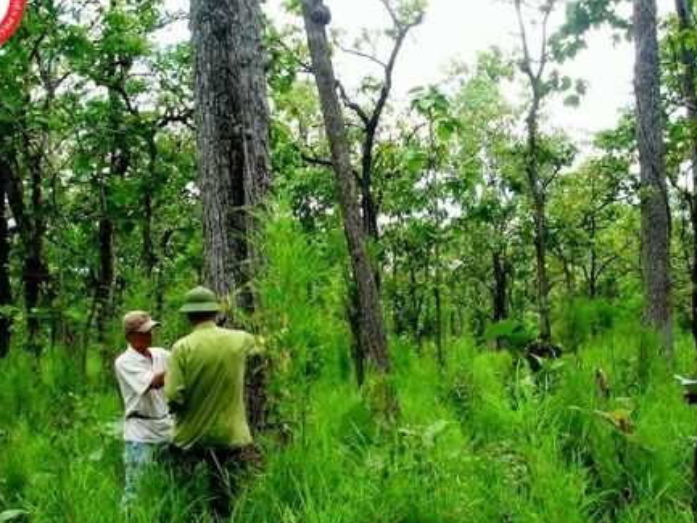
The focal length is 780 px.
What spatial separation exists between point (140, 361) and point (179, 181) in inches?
249

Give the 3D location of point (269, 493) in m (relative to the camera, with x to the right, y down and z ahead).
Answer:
(-0.47, 1.38, 4.66)

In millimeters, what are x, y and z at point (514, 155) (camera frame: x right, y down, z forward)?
(3011, -1929, 13943)

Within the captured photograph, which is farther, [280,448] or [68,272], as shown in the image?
[68,272]

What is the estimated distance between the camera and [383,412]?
21.4 ft

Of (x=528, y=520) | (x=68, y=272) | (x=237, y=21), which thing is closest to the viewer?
(x=528, y=520)

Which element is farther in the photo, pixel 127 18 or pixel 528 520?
pixel 127 18

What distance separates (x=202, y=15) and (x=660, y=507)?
4909 mm

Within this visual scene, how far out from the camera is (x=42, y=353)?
11168 millimetres

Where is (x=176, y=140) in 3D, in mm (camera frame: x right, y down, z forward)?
(-3265, -2294, 14805)

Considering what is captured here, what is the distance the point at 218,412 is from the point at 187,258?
306 inches

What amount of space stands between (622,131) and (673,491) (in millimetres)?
15983

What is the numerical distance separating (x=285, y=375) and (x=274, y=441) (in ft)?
2.00

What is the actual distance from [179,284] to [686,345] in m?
8.18

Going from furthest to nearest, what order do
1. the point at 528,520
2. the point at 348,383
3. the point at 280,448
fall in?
the point at 348,383 > the point at 280,448 > the point at 528,520

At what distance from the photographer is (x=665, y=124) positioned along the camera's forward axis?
14382 millimetres

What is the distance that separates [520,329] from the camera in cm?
660

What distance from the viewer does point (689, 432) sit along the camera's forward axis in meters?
6.80

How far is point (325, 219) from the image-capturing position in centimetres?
1800

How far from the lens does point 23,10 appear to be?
28.7 feet

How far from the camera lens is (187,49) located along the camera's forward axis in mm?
11217

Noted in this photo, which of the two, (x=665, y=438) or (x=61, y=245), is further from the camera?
(x=61, y=245)

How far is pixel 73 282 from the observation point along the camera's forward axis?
1383cm
